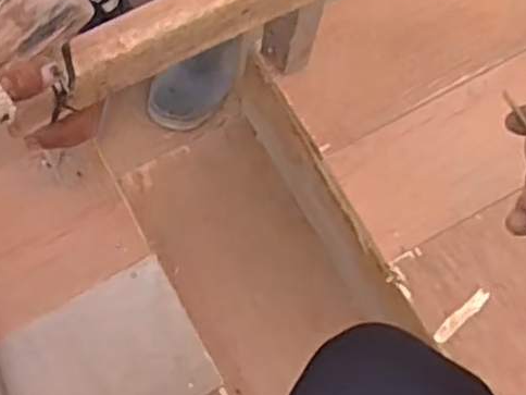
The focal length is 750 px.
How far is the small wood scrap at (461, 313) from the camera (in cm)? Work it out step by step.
Endpoints: (434, 341), (489, 291)
Physical size ≈ 7.1 cm
Size in the image = sqrt((489 - 434)^2 + (341 - 291)^2) = 74 px
Depth = focal length * physical size / size in the image = 750 * 7.1 / 74 = 72.0 cm
